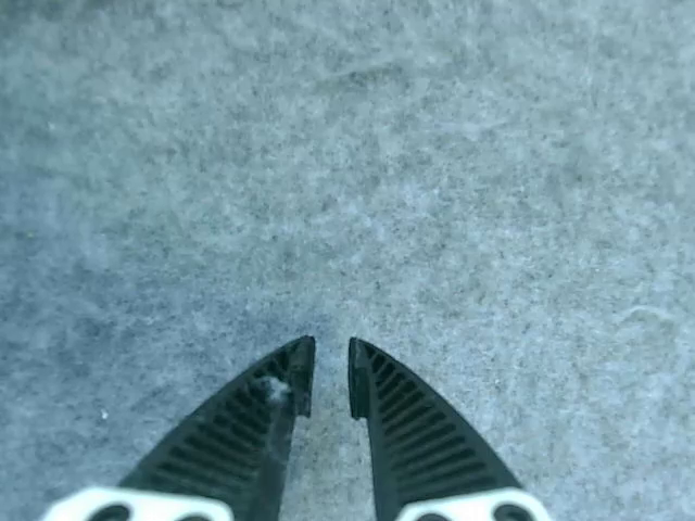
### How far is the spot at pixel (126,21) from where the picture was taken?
That's 0.158 metres.

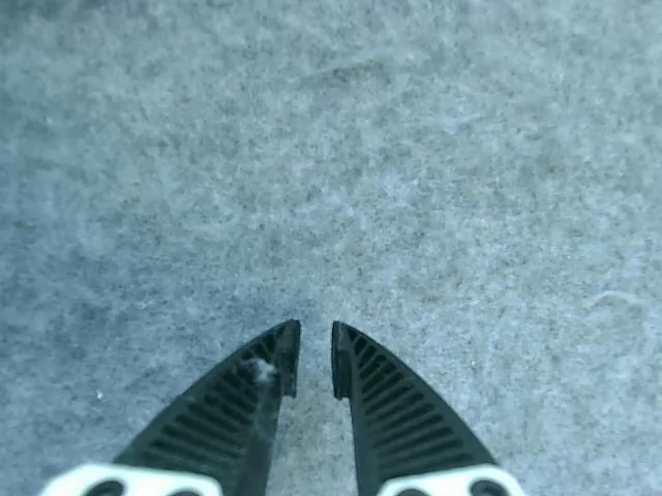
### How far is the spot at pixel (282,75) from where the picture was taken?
That's 0.167 metres.

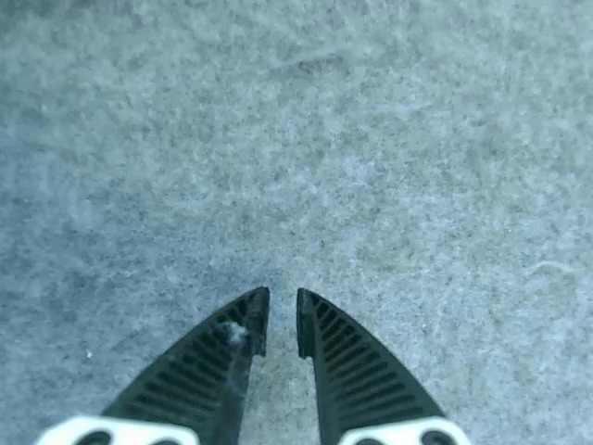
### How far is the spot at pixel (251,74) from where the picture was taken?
That's 0.166 metres.

